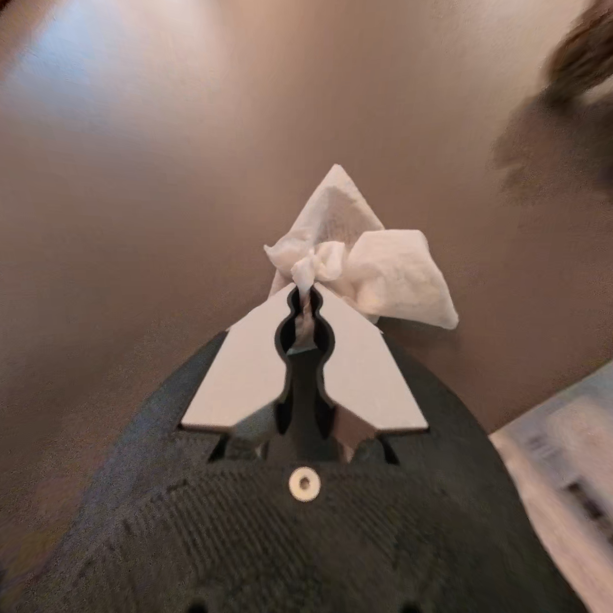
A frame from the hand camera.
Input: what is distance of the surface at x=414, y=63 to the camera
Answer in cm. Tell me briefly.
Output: Depth: 18 centimeters.
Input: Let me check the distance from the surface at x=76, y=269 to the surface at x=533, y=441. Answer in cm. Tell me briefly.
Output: approx 31 centimeters
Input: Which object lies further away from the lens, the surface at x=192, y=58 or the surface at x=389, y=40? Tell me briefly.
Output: The more distant is the surface at x=192, y=58.
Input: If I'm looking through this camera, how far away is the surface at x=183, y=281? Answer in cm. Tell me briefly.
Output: 18 centimeters from the camera.
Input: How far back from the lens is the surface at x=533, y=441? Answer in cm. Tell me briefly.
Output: Roughly 13 centimeters from the viewpoint.
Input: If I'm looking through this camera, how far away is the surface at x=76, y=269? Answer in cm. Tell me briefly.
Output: Depth: 20 centimeters.
